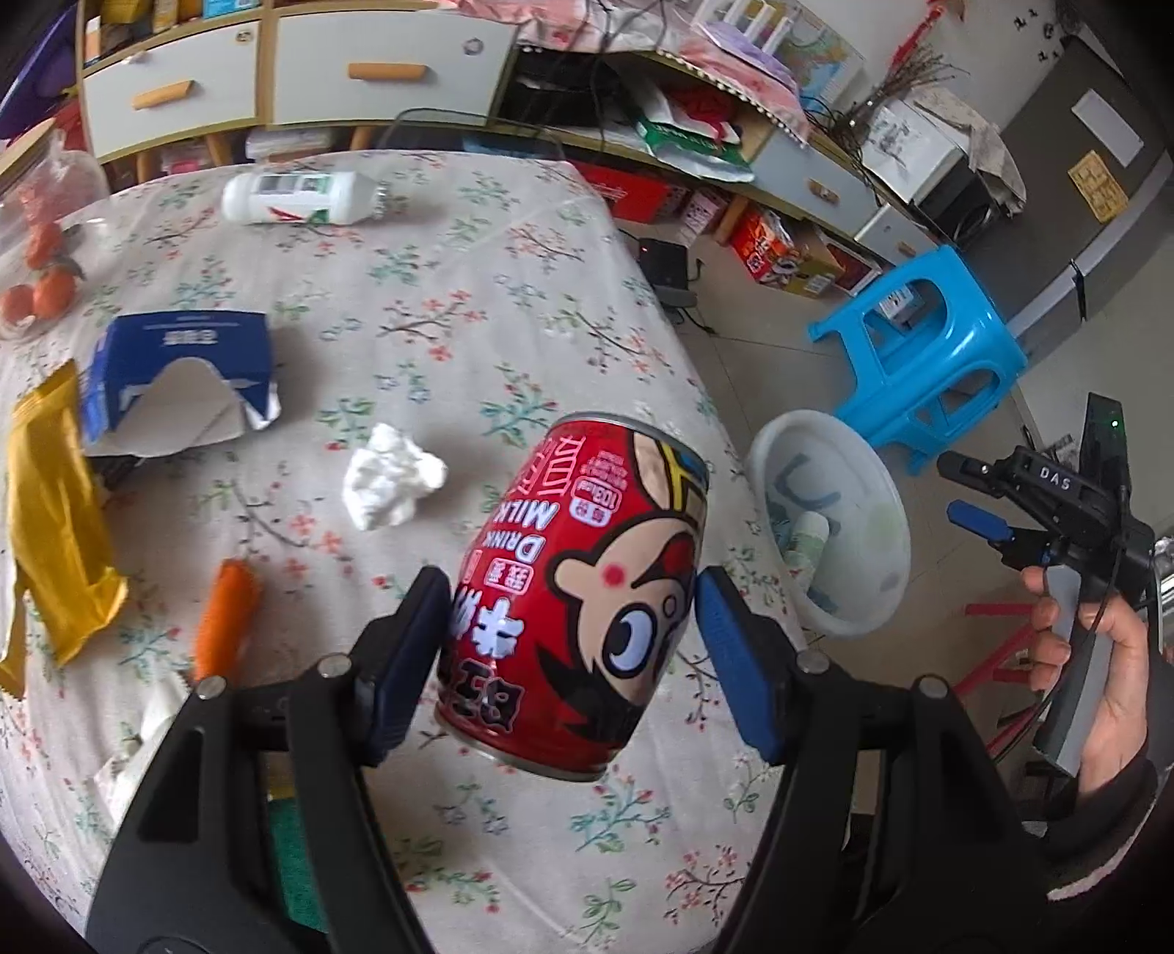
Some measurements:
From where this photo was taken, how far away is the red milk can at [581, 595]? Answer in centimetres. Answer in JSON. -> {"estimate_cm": 8.8}
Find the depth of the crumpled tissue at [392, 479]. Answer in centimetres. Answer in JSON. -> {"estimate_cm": 17.5}
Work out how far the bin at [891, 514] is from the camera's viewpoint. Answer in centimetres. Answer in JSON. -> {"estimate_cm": 33.5}
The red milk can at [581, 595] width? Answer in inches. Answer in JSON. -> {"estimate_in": 2.1}
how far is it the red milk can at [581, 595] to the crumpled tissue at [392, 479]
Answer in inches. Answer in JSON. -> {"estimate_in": 4.6}
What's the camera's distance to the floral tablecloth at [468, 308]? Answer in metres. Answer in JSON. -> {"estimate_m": 0.248}
